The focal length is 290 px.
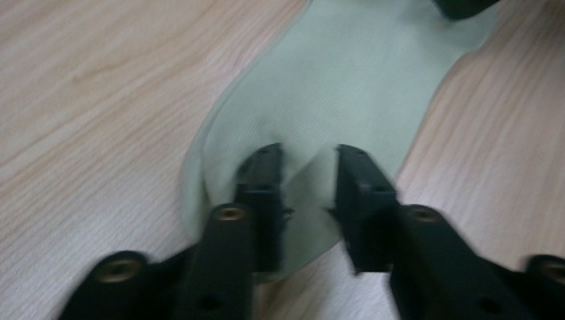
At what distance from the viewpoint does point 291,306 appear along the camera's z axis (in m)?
0.105

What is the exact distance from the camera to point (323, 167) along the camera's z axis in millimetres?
105

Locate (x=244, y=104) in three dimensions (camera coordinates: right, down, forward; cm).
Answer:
(-1.5, -2.2, 11.4)

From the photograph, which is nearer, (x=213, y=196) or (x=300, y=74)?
(x=213, y=196)

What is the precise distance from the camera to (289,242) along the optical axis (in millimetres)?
97

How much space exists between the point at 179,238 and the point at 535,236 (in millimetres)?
149

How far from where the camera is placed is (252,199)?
74mm

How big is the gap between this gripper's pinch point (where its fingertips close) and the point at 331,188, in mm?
13

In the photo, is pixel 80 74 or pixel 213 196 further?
pixel 80 74

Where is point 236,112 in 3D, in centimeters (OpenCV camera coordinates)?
(-1.7, -1.8, 11.2)

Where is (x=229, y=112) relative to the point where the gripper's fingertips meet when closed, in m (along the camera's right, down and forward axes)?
(-0.031, -0.025, 0.001)

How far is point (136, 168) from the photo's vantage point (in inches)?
4.62

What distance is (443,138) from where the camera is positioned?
13.8 centimetres

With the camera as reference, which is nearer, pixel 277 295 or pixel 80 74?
pixel 277 295

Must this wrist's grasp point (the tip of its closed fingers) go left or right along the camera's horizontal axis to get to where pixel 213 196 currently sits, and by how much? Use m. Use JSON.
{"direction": "left", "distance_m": 0.034}

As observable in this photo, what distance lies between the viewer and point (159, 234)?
10.9 centimetres

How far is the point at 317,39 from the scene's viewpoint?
0.445ft

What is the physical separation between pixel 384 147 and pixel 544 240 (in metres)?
0.082

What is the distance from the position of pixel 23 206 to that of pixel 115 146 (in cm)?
3.8

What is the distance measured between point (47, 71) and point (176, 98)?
60 mm

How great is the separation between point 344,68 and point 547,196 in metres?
0.110

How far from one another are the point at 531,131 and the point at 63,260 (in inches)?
8.45

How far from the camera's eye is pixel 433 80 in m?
0.146

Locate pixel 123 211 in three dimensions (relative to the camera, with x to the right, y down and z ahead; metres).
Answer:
(-0.061, 0.020, 0.111)

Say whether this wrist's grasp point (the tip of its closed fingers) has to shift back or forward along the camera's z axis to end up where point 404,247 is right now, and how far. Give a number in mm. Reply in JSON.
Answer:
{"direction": "back", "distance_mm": 49}
